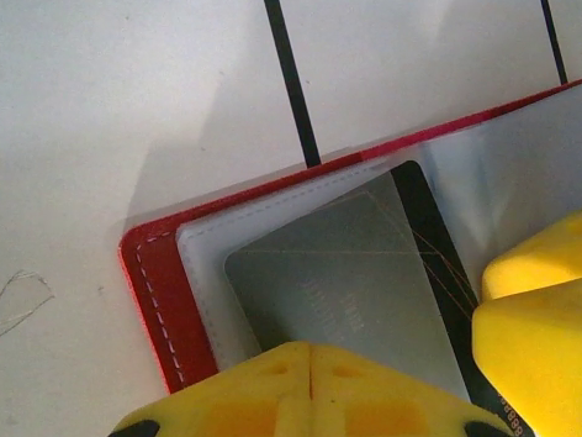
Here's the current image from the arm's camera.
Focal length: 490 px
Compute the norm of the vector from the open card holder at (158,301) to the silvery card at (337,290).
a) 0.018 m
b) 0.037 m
b

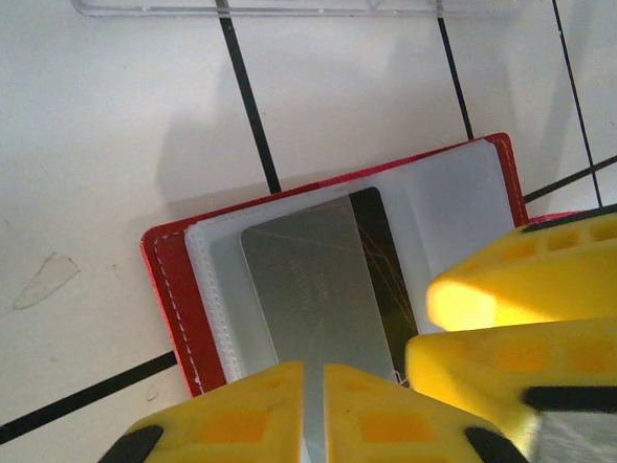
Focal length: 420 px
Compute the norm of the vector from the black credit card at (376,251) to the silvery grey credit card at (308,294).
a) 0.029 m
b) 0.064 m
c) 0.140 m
a

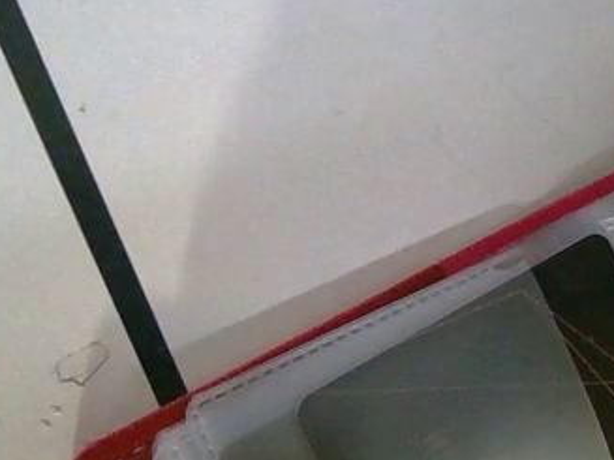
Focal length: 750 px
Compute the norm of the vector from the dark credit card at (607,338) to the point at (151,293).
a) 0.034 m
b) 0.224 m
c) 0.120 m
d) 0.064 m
d

